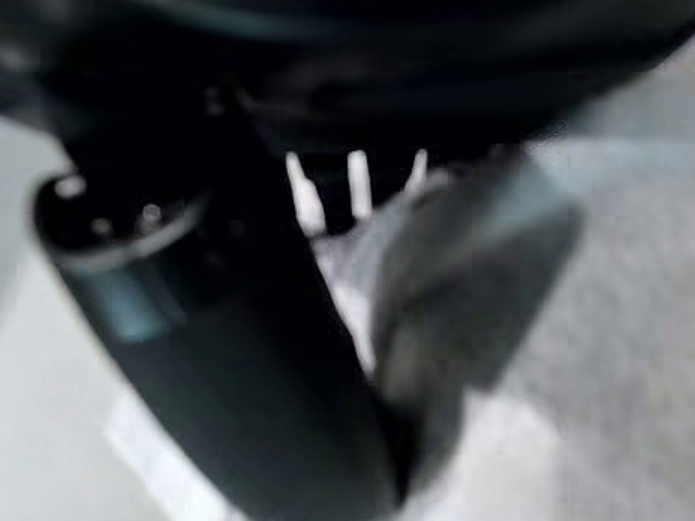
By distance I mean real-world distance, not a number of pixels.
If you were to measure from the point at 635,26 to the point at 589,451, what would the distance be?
70 mm

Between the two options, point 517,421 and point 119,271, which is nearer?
point 119,271

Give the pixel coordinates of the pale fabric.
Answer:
[676, 331]

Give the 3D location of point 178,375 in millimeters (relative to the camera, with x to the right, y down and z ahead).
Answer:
(-23, 15, 63)

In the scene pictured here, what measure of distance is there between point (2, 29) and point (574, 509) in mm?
108

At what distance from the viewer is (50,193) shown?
6.3 cm

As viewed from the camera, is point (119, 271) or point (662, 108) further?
point (662, 108)

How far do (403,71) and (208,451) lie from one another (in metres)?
0.064

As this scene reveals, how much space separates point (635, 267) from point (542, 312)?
2.0 cm

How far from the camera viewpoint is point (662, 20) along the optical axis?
2.44 inches

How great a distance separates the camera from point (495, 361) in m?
0.091

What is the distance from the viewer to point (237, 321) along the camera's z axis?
0.060 m

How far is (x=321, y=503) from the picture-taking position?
0.082 m

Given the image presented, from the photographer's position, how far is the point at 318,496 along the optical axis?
0.080 meters

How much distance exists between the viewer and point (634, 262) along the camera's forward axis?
0.086 meters

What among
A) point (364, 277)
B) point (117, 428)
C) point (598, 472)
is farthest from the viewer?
point (117, 428)

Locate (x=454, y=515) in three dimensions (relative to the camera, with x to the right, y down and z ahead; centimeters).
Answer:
(2.1, 5.1, 8.9)

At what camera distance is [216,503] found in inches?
4.65
